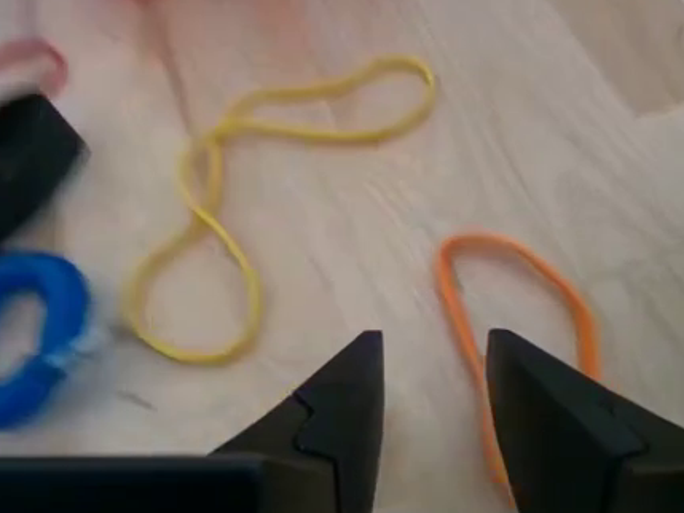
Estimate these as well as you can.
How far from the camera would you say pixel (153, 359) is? Looks like 14.4 cm.
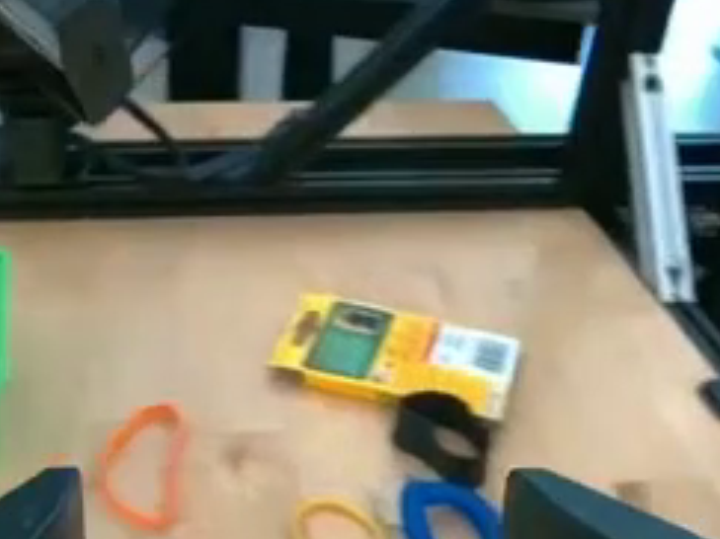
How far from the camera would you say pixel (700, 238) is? Looks like 71.3 cm.
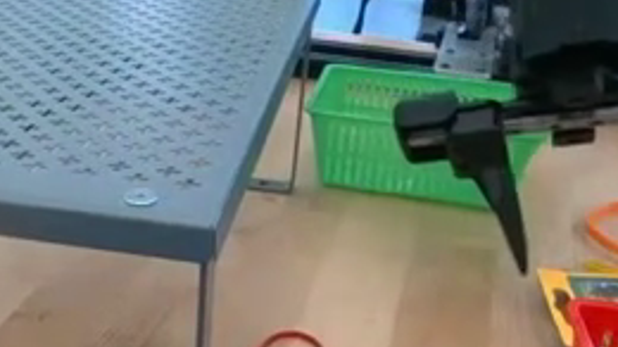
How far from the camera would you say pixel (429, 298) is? Looks like 43.3 cm.
